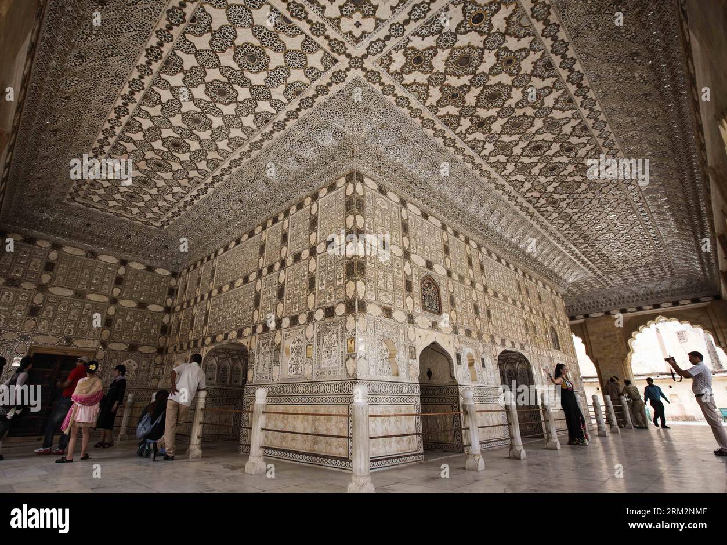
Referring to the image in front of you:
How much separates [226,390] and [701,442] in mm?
9319

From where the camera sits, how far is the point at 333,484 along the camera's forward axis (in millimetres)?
3466

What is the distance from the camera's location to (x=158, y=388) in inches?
349

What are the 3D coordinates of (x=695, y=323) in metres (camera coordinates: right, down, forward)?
(12.34, 1.91, 13.10)

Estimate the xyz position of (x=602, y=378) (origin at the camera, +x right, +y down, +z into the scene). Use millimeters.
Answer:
(9475, 4203, 13939)

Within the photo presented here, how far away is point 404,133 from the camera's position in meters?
6.05

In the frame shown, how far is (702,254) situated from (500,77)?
965 centimetres

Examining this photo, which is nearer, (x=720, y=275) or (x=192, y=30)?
(x=192, y=30)

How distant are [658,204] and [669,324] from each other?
22172 mm

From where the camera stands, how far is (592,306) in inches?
592

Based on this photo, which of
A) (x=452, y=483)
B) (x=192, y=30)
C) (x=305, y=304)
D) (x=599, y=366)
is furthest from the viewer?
(x=599, y=366)

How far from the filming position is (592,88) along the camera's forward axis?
17.3 ft

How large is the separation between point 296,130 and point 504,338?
6.47 metres

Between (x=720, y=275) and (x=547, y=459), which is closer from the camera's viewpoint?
(x=547, y=459)

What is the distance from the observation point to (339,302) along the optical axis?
532cm

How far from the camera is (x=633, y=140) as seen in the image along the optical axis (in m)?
6.21

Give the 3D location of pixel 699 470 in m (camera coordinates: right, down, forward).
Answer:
(3.44, 2.03, 3.62)

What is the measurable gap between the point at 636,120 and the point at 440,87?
11.0 feet

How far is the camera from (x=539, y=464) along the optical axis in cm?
442

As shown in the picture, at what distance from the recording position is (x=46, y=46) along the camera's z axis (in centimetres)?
425

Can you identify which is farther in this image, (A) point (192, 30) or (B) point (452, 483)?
(A) point (192, 30)

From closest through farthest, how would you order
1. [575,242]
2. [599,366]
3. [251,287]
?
[251,287], [575,242], [599,366]

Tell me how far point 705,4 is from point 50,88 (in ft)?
24.2
